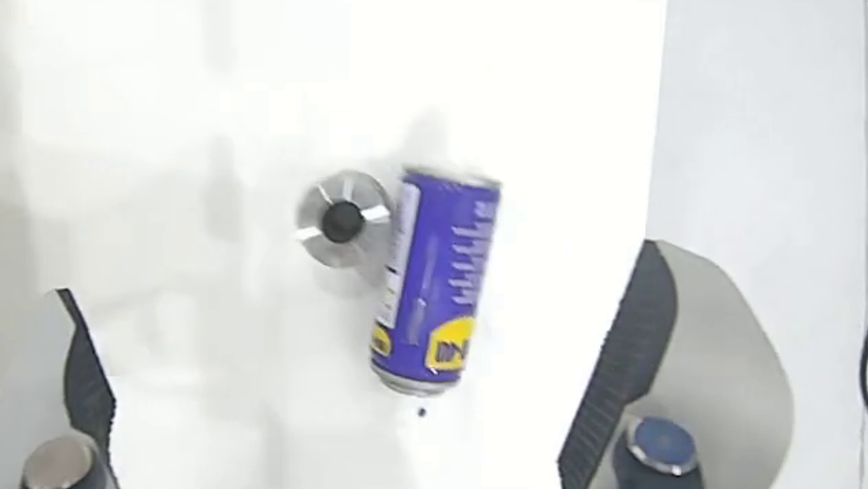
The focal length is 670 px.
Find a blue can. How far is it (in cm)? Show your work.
Position in the image: (447, 216)
Endpoints: (412, 393), (452, 173)
Size in pixels = √((452 - 412)² + (393 - 173)²) = 224 px
True size ≈ 9.6 cm
Distance from the camera = focal length × true size / size in pixels = 670 × 9.6 / 224 = 28.7 cm
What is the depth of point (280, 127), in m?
0.314
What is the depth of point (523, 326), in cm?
32.6
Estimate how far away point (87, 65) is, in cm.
31.3
